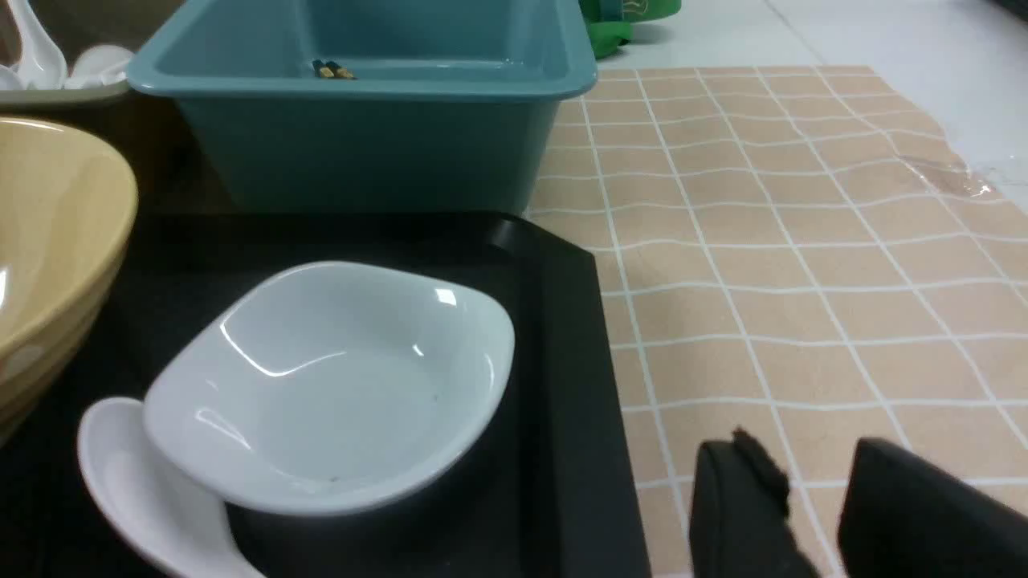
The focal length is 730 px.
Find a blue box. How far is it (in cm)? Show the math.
Location: (361, 129)
Edges: (179, 107), (557, 107)
Apparent span = 557 − 179 = 378 px
Physical span ≈ 17.7 cm
Distance = focal length × physical span ÷ apparent span = 730 × 17.7 ÷ 378 = 34.2 cm
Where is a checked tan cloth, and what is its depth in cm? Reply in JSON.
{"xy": [763, 242], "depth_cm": 38.5}
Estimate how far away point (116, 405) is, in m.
0.262
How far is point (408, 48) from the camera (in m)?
0.593
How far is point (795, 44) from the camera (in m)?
0.598
